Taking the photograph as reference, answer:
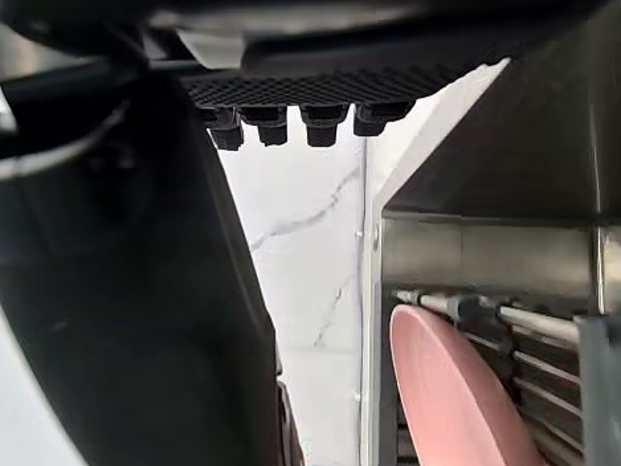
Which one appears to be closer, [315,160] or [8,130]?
[8,130]

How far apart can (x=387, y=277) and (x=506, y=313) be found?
18.9 centimetres

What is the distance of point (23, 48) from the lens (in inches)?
1.82

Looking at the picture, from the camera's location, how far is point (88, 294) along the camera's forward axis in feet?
0.168

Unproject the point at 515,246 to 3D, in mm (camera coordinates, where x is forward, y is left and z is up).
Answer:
(367, -185, -12)

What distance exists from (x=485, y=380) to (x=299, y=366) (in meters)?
0.360

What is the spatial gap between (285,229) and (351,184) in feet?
0.362

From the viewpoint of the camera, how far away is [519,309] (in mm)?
188

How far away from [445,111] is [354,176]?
0.361 metres

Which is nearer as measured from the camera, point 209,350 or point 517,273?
point 209,350

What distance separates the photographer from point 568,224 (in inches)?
14.12

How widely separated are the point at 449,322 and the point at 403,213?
156 mm

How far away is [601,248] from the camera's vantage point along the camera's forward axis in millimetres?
356

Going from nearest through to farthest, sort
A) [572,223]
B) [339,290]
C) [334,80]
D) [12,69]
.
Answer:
[12,69] < [334,80] < [572,223] < [339,290]

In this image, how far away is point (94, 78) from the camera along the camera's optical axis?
0.049 meters

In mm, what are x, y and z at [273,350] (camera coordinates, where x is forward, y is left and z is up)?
(73, 7, -21)

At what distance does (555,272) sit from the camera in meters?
0.366

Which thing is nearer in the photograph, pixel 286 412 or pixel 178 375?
pixel 178 375

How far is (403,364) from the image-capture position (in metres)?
0.321

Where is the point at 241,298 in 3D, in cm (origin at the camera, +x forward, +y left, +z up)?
(6.3, 1.1, -1.0)

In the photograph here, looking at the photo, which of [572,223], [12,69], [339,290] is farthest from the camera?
[339,290]

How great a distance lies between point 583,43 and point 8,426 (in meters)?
0.692

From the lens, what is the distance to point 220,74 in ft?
0.201
